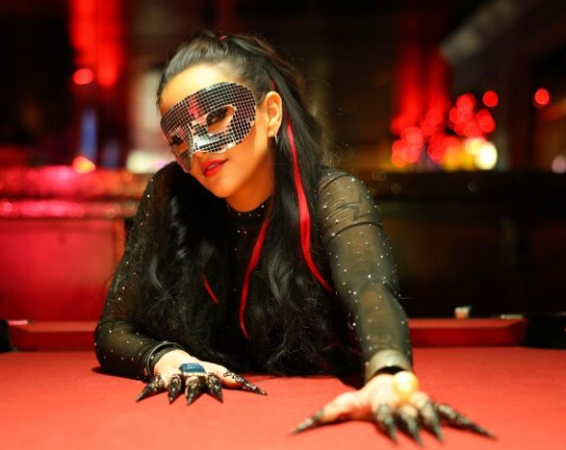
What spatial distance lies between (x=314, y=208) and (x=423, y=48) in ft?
26.1

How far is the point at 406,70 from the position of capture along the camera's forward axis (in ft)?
31.9

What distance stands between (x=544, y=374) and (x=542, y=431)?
22.5 inches

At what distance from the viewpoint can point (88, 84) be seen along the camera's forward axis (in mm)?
9425

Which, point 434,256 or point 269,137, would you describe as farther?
point 434,256

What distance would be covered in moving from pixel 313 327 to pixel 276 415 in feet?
1.63

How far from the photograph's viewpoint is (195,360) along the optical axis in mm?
1662

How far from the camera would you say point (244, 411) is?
1371 millimetres

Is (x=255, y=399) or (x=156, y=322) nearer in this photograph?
(x=255, y=399)

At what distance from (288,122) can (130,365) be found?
77 cm

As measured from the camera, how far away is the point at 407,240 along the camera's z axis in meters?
4.22

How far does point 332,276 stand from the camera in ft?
5.55

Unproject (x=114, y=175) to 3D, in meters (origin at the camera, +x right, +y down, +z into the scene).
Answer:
(-1.00, -0.29, 3.99)

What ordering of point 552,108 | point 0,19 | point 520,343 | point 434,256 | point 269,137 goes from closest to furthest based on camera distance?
point 269,137, point 520,343, point 434,256, point 0,19, point 552,108

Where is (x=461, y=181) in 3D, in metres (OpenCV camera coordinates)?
(1.10, -0.27, 4.18)

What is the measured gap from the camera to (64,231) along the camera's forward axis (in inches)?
157

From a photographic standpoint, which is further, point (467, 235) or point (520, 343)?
point (467, 235)

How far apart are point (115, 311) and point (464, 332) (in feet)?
3.66

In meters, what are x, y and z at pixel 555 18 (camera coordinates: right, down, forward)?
(2.77, -2.10, 6.91)

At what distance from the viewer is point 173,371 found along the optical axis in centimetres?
155

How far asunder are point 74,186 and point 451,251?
7.66 ft

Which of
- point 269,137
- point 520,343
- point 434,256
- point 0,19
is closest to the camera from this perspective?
point 269,137

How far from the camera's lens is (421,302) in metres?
4.25
